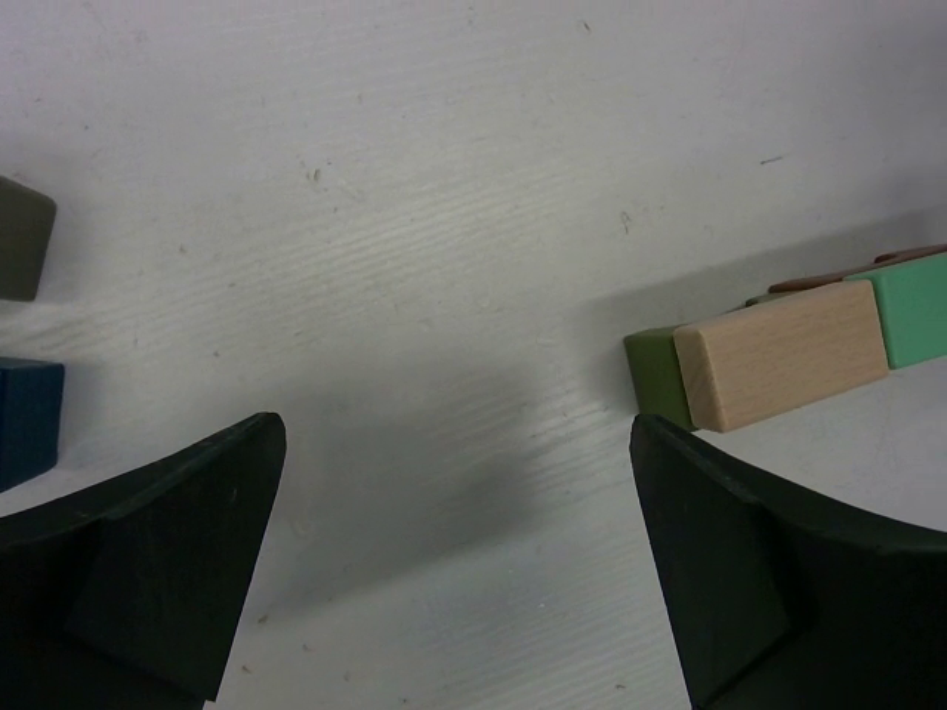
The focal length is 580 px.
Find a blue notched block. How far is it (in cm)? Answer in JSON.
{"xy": [31, 385], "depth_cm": 14.4}
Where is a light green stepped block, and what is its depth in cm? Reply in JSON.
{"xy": [912, 287], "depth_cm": 17.3}
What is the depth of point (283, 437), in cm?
15.3
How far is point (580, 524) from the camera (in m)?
0.204
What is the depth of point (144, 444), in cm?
16.5
